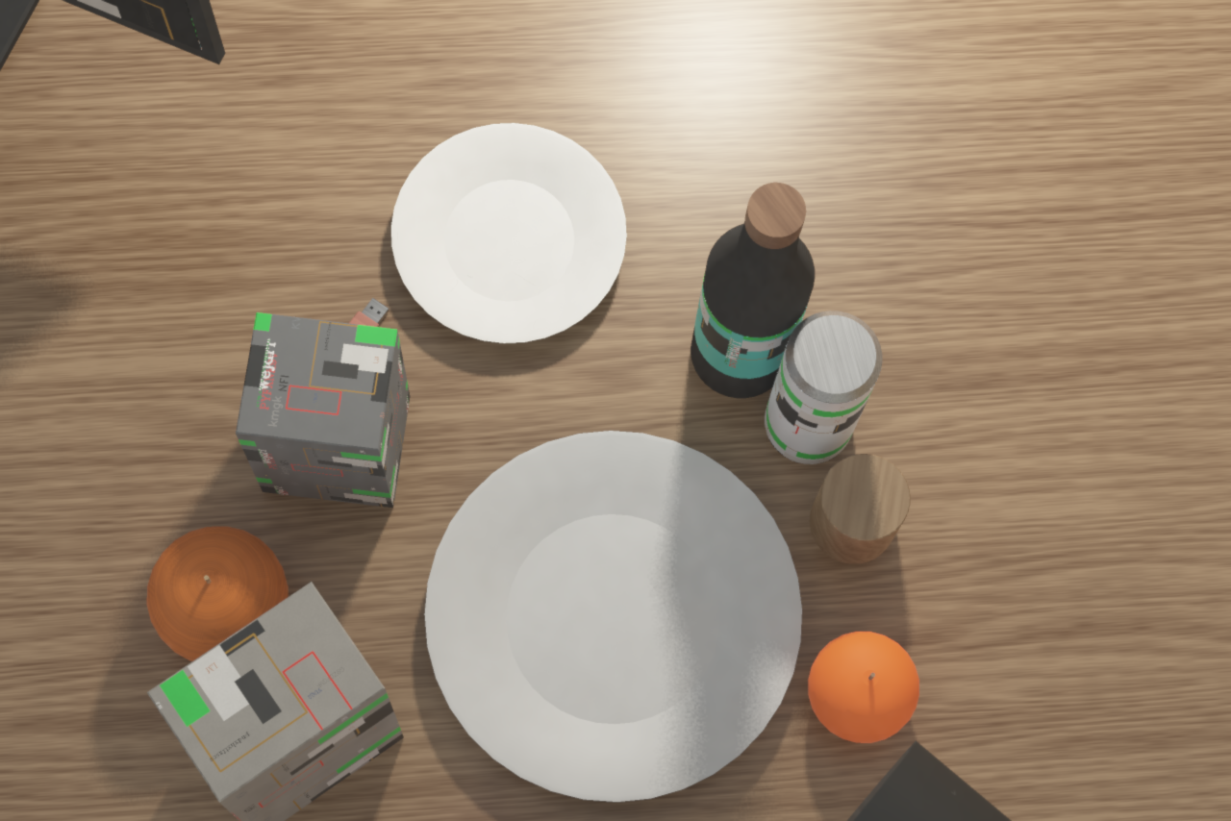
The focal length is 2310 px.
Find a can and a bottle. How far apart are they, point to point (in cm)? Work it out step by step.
Can: at (822, 386), depth: about 125.3 cm
Bottle: at (753, 295), depth: about 123.9 cm
Offset in the image plane: about 6.2 cm
Depth offset = 125.3 - 123.9 = 1.4 cm
Total distance = sqrt(offset in the image plane^2 + depth offset^2) = sqrt(6.2^2 + 1.4^2) = 6.4 cm
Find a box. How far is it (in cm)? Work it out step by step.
Pixel: (279, 710)
Opposite edges: (197, 768), (363, 657)
Size in the image = sqrt((363 - 197)^2 + (768 - 657)^2) = 200 px
True size: about 9.9 cm
Distance = focal length * true size / size in the image = 2310 * 9.9 / 200 = 114.3 cm
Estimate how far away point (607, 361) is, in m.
1.394
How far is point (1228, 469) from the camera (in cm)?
138.6
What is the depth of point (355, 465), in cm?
128.0
